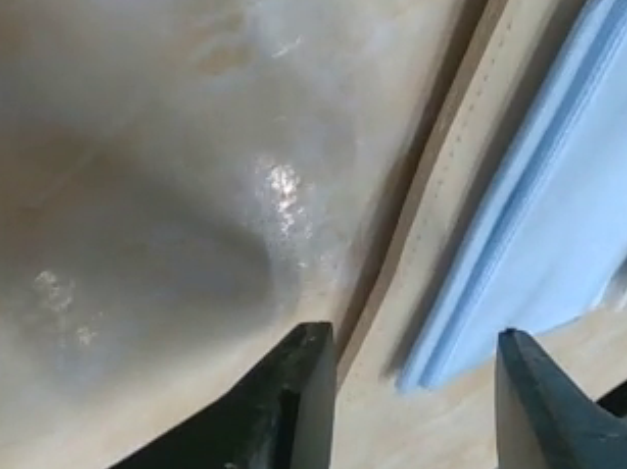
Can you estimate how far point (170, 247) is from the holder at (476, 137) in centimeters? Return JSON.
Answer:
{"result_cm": 5.3}
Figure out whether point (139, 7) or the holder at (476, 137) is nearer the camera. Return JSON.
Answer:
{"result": "point (139, 7)"}
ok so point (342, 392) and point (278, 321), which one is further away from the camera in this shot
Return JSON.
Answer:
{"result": "point (342, 392)"}
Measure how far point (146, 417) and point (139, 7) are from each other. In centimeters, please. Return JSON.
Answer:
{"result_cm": 8.0}
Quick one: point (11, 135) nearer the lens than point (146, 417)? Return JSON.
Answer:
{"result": true}
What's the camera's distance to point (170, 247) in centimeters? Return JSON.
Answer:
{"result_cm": 12.7}
